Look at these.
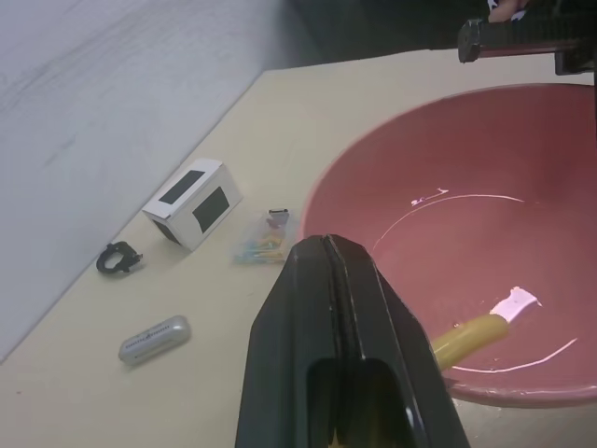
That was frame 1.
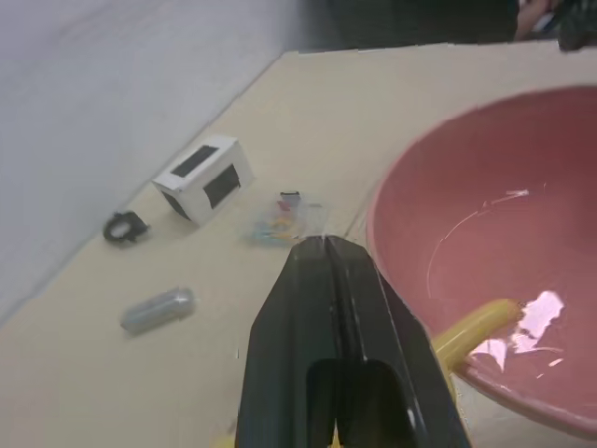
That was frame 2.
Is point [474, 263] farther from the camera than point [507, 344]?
yes
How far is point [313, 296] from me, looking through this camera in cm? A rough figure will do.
roughly 7 centimetres
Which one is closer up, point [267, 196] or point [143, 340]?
point [143, 340]
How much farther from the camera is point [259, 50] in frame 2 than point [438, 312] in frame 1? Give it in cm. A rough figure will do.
64 centimetres
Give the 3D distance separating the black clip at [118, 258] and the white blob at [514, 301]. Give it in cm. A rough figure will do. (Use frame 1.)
roughly 52 centimetres
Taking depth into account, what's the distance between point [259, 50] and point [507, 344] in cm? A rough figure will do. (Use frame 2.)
roughly 80 centimetres
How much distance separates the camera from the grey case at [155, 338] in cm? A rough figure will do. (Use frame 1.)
roughly 38 centimetres
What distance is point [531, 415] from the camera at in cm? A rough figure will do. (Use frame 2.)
roughly 10 centimetres
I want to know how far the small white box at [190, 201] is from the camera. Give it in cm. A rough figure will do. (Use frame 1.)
roughly 47 centimetres
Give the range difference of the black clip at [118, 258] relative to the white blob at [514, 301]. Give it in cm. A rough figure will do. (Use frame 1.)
roughly 38 centimetres
